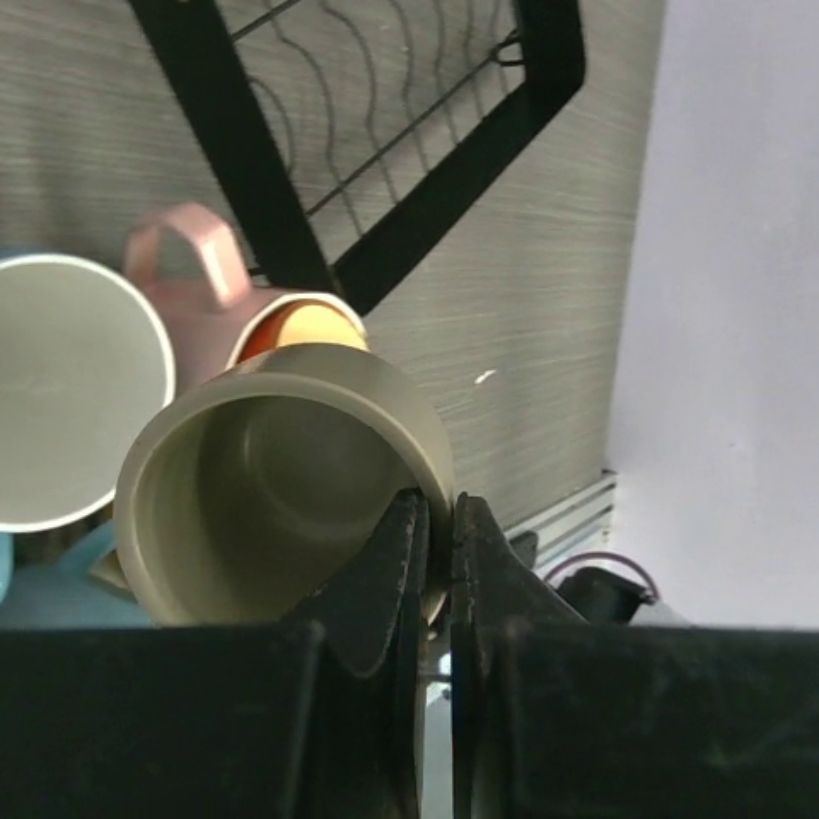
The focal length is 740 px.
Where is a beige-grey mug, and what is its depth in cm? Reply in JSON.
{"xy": [270, 464], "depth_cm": 18.0}
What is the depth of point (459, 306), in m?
0.559
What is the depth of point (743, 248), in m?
0.773
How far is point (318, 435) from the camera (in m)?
0.177
